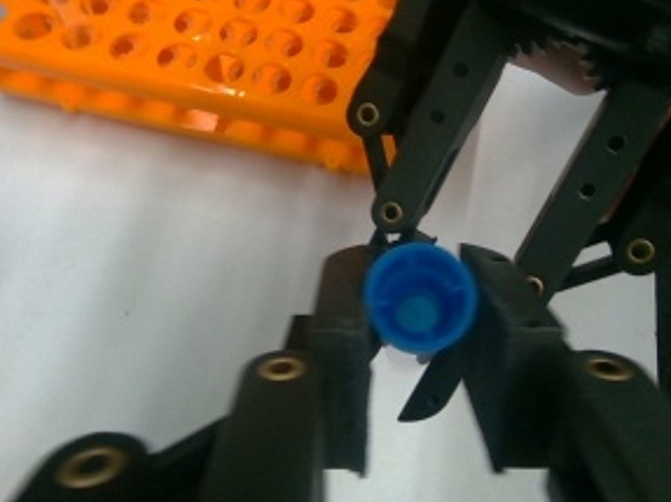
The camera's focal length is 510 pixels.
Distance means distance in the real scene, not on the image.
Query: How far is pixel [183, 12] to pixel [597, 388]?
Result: Around 25.0 centimeters.
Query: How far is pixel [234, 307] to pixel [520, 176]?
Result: Around 17.0 centimeters.
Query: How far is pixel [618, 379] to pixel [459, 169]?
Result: Around 22.3 centimeters.
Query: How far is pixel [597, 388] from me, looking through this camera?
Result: Around 6.4 centimeters.
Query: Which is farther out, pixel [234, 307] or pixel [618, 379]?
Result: Pixel [234, 307].
